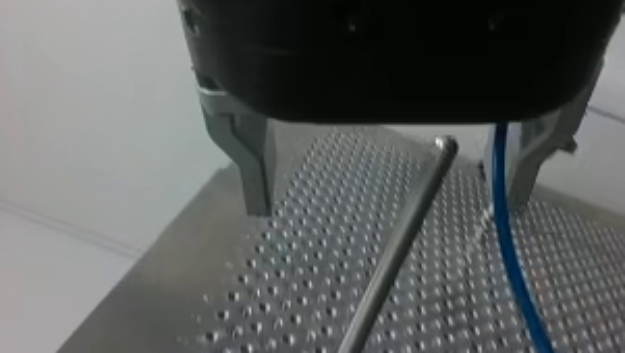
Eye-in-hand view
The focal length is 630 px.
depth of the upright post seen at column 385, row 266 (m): 0.30
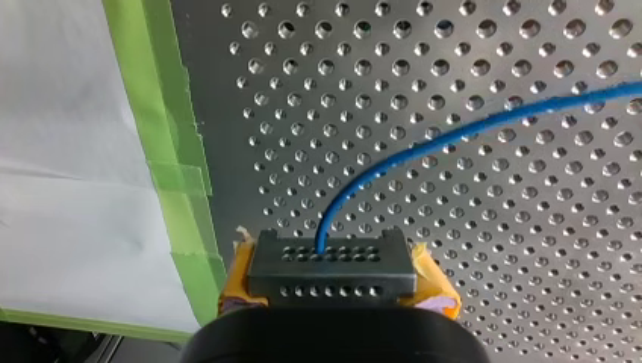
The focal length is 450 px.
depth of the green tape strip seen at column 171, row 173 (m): 0.32
